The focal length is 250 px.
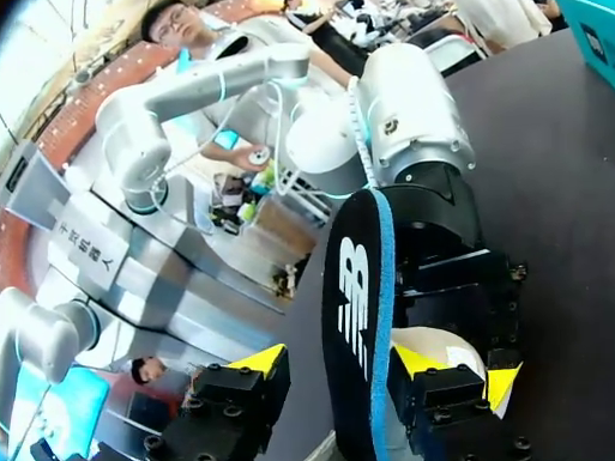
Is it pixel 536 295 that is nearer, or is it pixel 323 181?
pixel 536 295

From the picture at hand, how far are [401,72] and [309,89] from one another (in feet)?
1.04

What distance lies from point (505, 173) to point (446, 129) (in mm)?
142

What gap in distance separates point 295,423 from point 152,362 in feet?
5.81

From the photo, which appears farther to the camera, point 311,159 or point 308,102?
point 308,102

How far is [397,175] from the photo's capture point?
0.20m

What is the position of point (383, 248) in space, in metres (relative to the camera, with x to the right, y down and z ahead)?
(0.026, 0.006, 0.084)

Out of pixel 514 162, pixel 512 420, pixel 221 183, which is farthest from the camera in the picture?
pixel 221 183

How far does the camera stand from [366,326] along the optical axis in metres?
0.09

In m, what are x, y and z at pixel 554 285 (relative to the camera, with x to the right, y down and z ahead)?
(0.199, 0.040, 0.128)

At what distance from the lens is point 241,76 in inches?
17.95

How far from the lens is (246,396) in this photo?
7.0cm

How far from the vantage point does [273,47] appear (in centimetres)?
47.8

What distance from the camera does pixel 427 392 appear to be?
6.1cm

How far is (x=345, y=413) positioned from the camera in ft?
0.34

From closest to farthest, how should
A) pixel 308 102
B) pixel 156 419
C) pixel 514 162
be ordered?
pixel 514 162, pixel 308 102, pixel 156 419

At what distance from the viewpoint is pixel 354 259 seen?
0.11 m

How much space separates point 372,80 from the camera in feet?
0.77

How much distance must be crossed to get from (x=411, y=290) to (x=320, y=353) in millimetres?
215

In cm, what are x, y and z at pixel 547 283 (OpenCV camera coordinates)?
(19.7, 3.9, 13.5)

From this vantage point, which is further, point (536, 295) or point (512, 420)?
point (536, 295)

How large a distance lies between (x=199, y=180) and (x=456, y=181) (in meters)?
2.71

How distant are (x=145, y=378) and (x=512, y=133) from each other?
2.29 m
